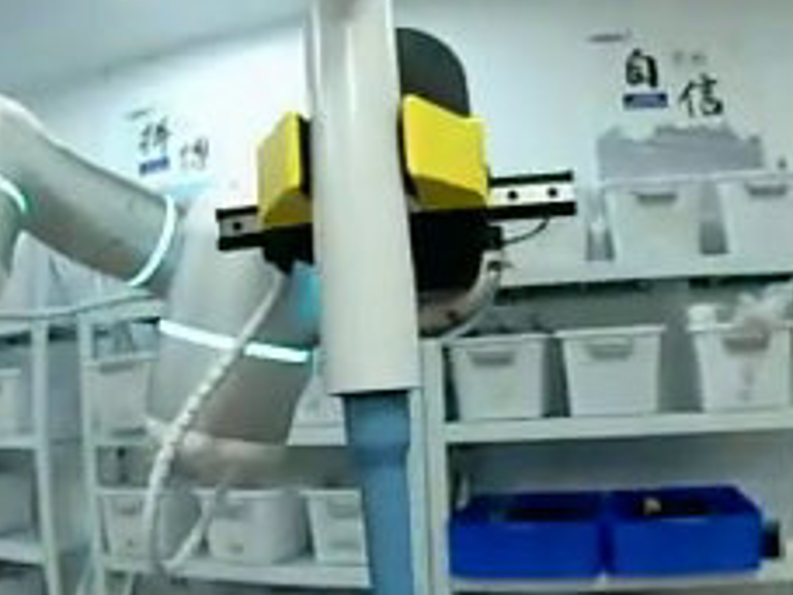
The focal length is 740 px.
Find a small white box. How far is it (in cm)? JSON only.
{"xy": [606, 363], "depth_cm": 191.3}
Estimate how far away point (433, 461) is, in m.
2.02
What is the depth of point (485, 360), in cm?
201.9
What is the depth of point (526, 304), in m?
2.35
